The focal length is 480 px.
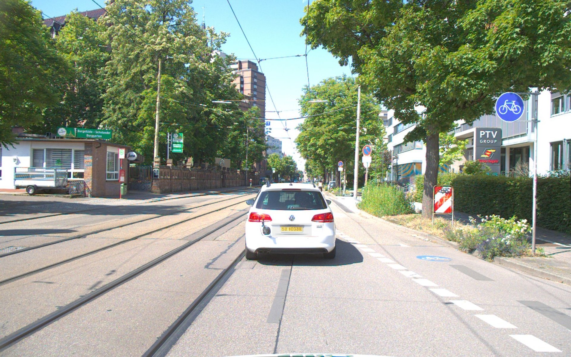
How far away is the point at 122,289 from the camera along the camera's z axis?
261 inches

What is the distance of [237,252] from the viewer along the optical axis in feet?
33.9

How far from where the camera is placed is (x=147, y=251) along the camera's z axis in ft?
32.5

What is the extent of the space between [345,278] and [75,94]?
69.2m

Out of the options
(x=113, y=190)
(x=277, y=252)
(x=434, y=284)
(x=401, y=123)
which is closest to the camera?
(x=434, y=284)

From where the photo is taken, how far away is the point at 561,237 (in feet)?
43.3

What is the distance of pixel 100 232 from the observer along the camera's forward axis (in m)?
13.5

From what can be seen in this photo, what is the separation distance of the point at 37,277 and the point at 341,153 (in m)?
43.8

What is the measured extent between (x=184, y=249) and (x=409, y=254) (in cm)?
491

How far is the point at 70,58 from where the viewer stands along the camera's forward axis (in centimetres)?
2310

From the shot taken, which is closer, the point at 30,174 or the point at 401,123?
the point at 401,123

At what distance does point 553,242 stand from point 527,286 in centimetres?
586

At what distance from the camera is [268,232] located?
8.13m

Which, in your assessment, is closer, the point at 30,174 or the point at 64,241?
the point at 64,241

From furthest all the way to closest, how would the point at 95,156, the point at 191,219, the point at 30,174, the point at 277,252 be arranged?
the point at 95,156
the point at 30,174
the point at 191,219
the point at 277,252

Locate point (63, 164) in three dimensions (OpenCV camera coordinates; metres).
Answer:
(-14.42, -0.66, 30.51)

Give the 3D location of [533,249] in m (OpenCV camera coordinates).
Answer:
(5.39, 1.57, 10.66)

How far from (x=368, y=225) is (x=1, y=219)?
1273 cm

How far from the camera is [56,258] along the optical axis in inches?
359

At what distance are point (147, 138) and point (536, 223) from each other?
36087mm

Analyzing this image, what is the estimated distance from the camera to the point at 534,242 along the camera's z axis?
12.1 meters

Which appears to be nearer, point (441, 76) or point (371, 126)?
point (441, 76)

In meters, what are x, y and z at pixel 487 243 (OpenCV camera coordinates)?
(4.41, 1.44, 10.71)
